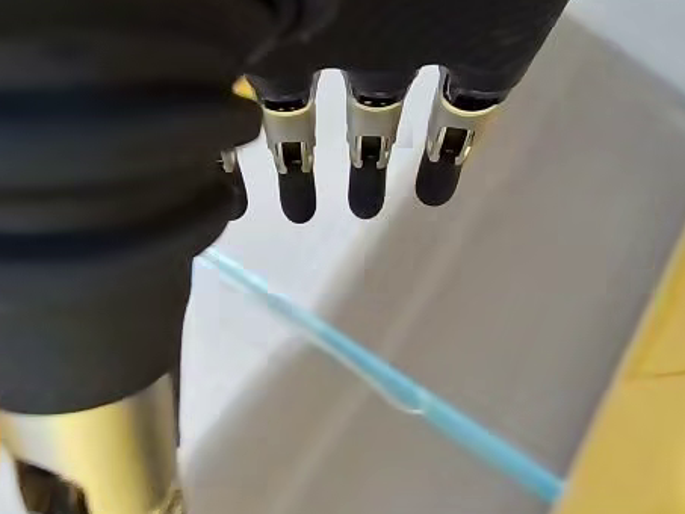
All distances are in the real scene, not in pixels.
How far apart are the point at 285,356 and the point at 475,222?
0.307 m

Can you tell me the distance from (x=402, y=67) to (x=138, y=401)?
0.083 m

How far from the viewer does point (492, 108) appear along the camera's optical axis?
0.136 metres

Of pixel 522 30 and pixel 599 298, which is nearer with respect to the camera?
pixel 522 30

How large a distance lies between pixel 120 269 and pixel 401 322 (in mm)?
547

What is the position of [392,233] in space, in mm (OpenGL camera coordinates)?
(66, 30, -636)

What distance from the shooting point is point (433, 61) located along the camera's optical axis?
95 millimetres

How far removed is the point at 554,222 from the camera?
0.648m

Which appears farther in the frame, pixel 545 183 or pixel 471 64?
pixel 545 183

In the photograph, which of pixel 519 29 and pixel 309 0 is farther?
pixel 519 29

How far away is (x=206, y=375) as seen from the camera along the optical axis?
0.572m

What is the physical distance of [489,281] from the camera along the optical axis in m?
0.619

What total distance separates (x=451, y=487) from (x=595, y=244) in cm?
36.8

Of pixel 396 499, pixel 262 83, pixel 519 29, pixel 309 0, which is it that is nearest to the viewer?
pixel 309 0

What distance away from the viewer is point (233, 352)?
1.906 ft

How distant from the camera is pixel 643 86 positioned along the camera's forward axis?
28.46 inches

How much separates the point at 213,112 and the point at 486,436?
57.8 cm

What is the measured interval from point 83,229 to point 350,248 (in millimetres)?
566

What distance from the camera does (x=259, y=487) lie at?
0.533m

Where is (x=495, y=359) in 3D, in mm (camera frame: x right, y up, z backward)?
(190, -128, -587)

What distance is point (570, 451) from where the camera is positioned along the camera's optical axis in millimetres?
555

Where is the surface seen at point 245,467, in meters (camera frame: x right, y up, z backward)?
(-0.112, -0.245, -0.539)

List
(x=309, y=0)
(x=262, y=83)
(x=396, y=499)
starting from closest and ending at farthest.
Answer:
(x=309, y=0), (x=262, y=83), (x=396, y=499)
